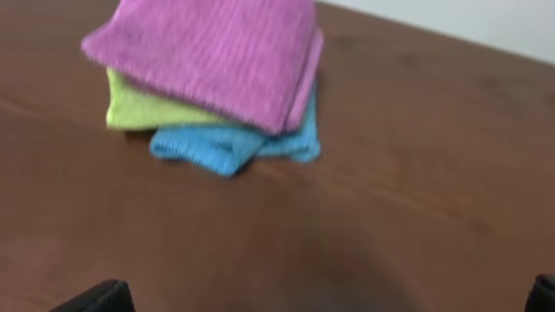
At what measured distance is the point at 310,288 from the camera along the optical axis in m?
0.311

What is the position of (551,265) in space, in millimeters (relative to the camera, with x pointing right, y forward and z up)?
(236, 345, -95)

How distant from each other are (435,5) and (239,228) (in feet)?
1.525

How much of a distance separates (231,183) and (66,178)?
4.98 inches

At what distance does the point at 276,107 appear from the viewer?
0.333m

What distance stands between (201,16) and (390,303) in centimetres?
27.1

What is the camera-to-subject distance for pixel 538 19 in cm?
57.9

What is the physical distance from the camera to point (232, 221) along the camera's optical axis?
1.121ft

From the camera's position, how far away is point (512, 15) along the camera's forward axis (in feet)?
1.921

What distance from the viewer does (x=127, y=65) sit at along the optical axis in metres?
0.323

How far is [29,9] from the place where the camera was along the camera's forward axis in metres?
0.497

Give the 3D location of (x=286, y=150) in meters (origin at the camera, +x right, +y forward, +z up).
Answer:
(0.009, 0.384, 0.005)

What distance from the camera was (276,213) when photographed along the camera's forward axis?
352mm

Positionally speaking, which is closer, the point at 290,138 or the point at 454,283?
the point at 454,283

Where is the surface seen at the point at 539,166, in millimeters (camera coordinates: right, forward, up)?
(280, 429, -12)

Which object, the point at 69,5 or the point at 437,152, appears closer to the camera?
the point at 437,152

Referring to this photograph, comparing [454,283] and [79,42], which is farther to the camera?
[79,42]

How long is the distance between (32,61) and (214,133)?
216mm

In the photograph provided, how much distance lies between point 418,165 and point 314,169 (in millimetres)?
106

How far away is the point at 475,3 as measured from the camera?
1.931 ft

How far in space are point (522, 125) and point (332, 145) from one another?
0.241 metres

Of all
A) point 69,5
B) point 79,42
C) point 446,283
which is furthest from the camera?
point 69,5

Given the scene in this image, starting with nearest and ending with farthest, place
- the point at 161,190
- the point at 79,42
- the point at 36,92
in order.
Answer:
1. the point at 161,190
2. the point at 36,92
3. the point at 79,42
